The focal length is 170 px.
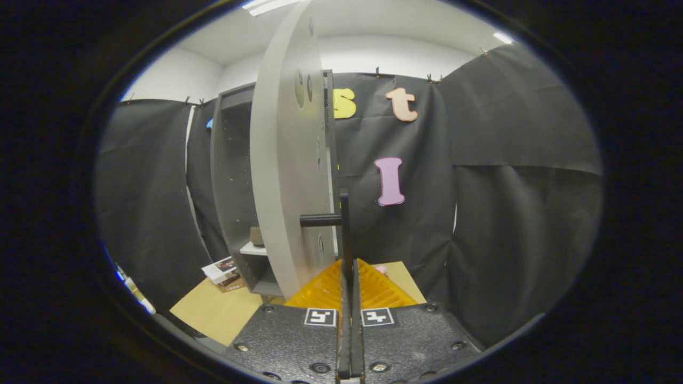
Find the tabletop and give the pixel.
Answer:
(219,309)

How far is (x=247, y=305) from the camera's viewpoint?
27.2cm

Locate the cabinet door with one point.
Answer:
(288, 176)

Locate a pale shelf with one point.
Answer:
(253, 248)

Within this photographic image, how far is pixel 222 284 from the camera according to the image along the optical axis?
0.960ft
